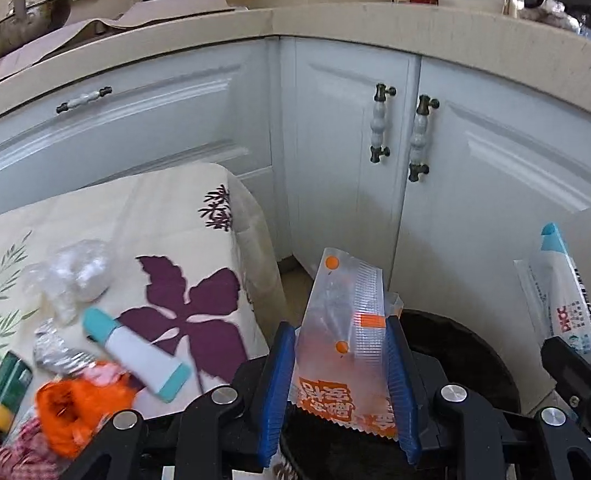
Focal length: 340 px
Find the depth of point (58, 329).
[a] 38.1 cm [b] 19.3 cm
b
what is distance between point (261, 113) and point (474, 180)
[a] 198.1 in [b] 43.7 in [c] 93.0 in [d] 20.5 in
d
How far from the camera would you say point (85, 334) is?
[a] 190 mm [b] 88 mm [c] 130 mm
a
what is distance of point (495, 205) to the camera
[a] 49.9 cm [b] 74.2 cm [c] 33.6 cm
c
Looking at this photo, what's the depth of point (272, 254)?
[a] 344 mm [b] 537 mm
b
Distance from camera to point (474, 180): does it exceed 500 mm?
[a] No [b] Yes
a
